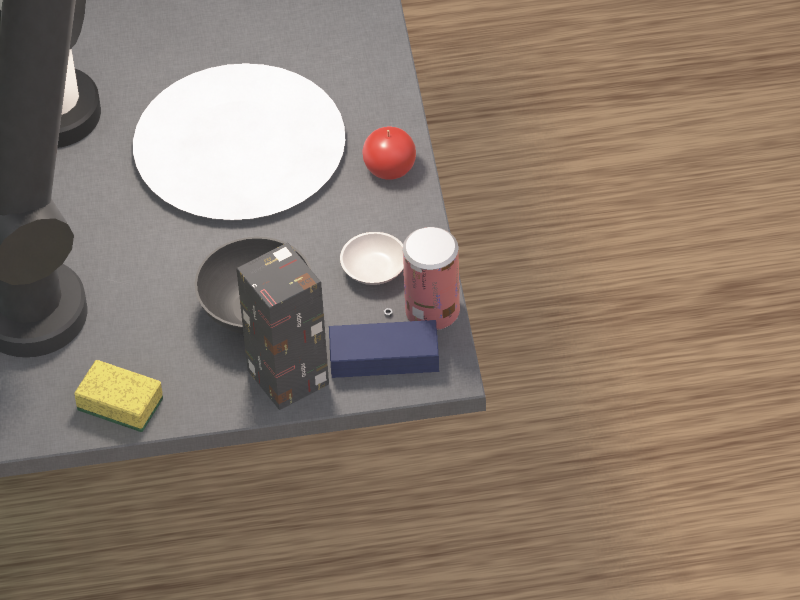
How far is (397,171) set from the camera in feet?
12.498

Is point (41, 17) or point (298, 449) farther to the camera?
point (298, 449)

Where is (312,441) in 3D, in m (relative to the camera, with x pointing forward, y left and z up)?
(4.402, 0.126, -0.204)

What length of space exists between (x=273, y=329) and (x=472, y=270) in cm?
113.3

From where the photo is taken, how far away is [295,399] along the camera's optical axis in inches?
142.35

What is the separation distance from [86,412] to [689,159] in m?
1.428

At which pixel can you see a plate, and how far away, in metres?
(239, 141), 3.887 metres

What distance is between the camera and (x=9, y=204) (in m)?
3.513

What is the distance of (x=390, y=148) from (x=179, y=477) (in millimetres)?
782

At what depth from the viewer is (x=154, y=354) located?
367.3cm

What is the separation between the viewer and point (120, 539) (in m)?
4.301

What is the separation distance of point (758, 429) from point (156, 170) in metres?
1.045

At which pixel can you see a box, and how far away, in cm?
(283, 325), 350.4 cm

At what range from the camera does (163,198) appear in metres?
3.815

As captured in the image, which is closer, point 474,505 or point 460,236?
point 474,505

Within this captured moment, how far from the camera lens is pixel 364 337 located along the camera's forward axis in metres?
3.638

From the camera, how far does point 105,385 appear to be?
11.819 feet

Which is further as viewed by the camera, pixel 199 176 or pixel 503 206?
pixel 503 206

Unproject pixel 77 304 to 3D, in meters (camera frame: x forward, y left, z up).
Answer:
(3.681, 0.389, -0.005)
